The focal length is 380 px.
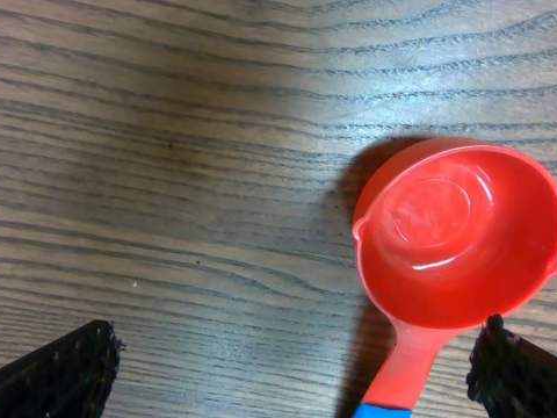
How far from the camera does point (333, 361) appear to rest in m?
0.159

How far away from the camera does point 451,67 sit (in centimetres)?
12.8

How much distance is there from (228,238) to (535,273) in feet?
0.352

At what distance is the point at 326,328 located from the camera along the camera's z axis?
0.155 meters

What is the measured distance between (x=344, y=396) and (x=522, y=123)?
0.132m

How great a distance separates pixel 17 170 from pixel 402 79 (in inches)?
5.64

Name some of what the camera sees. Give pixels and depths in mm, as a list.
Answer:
- red scoop (462, 232): 137 mm

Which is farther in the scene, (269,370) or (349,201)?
(269,370)

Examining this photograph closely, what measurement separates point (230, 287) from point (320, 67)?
0.090 metres

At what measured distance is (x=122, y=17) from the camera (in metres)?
0.129

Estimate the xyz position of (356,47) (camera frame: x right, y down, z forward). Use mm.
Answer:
(27, -56, 128)

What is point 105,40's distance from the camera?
131 millimetres

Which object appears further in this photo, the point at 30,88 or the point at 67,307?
the point at 67,307

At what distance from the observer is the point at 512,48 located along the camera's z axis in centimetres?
12.5

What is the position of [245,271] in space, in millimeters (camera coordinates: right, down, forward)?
(-13, 25, 150)

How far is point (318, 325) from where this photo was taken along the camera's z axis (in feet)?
0.508

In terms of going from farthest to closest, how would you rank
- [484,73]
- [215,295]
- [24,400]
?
[215,295]
[484,73]
[24,400]

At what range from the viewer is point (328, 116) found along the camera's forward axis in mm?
134
